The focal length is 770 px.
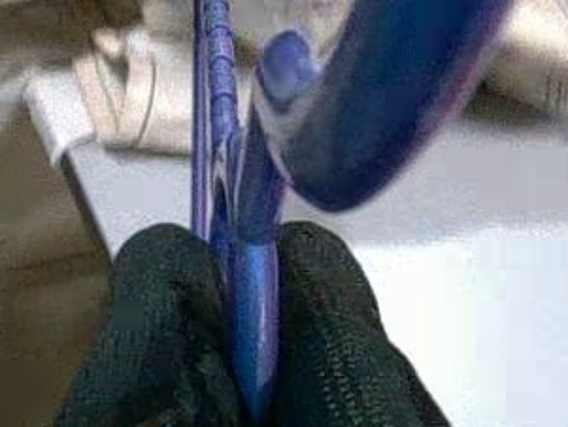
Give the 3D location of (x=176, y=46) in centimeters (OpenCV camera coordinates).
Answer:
(-4.8, -7.3, 33.3)

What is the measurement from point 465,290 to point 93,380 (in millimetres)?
281

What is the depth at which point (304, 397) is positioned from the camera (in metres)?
0.07

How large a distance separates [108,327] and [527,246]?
309 mm

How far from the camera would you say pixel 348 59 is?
0.05m

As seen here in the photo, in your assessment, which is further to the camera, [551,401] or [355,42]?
[551,401]

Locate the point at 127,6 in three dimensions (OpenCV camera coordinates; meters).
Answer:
(-0.074, -0.096, 0.349)

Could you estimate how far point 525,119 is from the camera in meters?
0.41

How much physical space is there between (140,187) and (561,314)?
0.602 feet

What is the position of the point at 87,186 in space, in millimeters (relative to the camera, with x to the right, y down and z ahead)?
(-86, -12, 327)

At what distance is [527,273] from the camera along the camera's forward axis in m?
0.35

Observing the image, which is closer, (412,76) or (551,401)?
(412,76)

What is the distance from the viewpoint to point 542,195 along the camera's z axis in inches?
14.90

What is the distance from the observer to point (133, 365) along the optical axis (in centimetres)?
6.4

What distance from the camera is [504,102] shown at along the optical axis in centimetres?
41.3

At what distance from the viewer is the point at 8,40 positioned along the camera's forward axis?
359mm

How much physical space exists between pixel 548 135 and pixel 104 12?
0.750 feet

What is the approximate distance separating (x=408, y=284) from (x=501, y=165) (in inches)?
3.71

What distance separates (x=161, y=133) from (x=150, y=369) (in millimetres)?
282

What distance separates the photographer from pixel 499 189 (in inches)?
14.69
